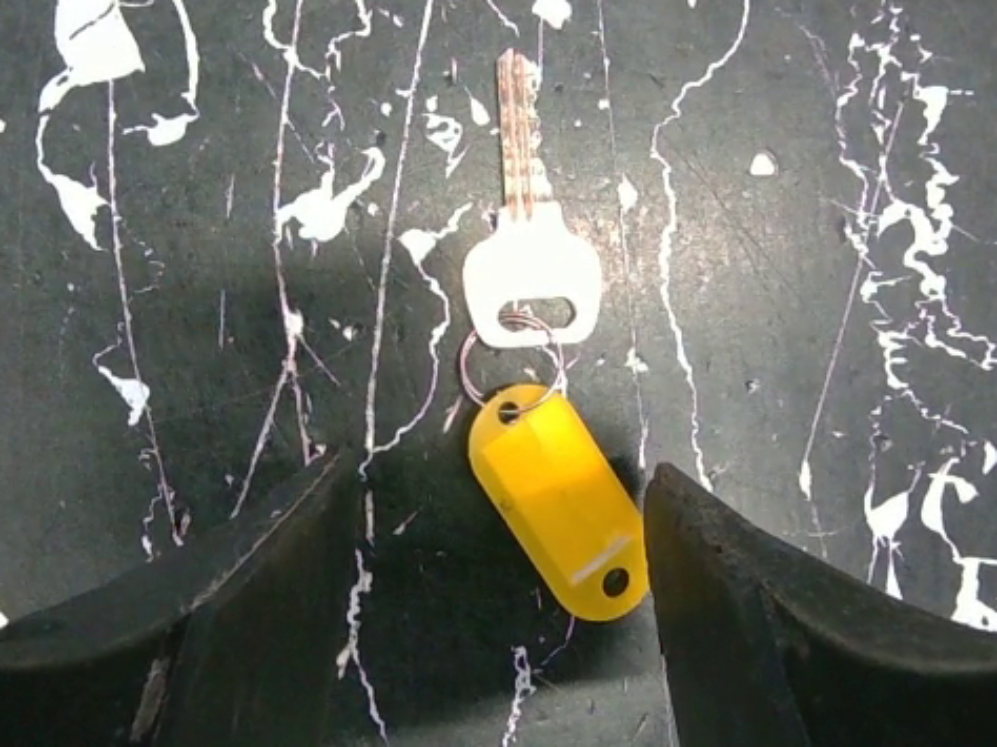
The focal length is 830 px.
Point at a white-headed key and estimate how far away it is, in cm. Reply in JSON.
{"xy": [531, 261], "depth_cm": 15.2}
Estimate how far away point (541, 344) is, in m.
0.154
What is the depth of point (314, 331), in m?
0.149
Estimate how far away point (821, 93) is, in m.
0.156
